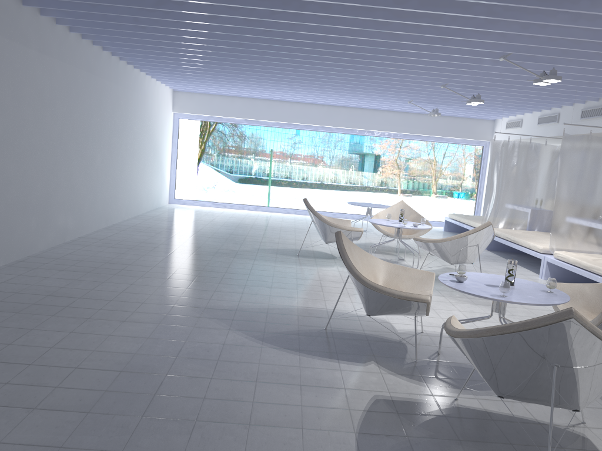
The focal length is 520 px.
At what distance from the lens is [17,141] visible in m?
5.03

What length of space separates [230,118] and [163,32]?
579cm

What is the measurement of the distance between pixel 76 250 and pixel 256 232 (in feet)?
10.5

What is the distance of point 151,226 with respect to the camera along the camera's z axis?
8.10m

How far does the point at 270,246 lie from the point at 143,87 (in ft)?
12.8

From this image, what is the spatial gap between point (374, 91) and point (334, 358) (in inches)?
252

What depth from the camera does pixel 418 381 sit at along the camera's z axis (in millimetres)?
3115

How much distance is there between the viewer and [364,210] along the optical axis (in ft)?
43.9

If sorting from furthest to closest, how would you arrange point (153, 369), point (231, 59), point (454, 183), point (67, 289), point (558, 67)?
point (454, 183), point (231, 59), point (558, 67), point (67, 289), point (153, 369)

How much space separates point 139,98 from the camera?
8.79 meters

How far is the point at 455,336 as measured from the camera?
2513 millimetres

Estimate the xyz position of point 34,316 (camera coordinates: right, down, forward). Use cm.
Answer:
(-187, 64, 365)

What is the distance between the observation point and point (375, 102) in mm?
10234

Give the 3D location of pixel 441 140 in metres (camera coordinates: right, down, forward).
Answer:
(3.11, -1.88, 11.57)

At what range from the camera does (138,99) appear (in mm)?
8757

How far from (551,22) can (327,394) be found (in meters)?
3.27

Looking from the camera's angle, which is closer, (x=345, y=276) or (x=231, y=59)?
(x=345, y=276)

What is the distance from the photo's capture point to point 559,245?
6611 millimetres

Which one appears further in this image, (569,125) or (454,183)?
(454,183)

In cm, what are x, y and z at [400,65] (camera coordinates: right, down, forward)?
(122, -197, 641)

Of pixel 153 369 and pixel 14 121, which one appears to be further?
pixel 14 121

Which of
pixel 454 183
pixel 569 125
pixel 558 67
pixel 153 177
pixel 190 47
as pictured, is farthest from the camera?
pixel 454 183

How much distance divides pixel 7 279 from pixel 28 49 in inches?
89.4
